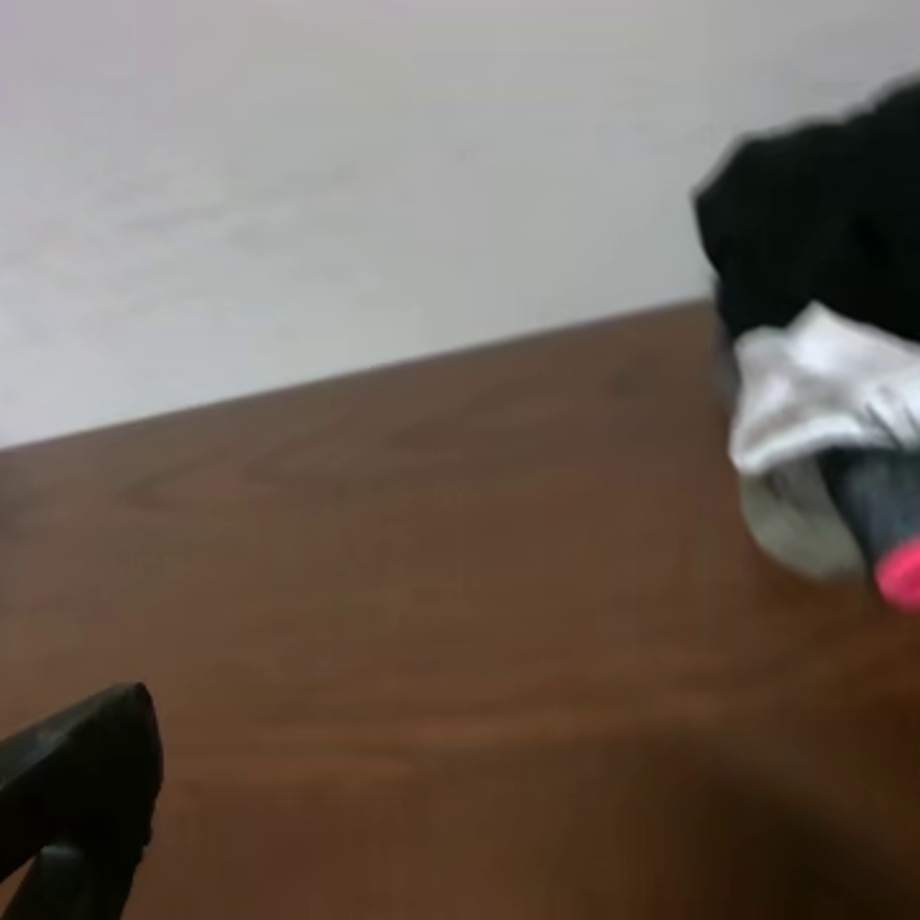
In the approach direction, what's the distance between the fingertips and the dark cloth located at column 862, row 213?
9.6 inches
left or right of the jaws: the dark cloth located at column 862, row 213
Right
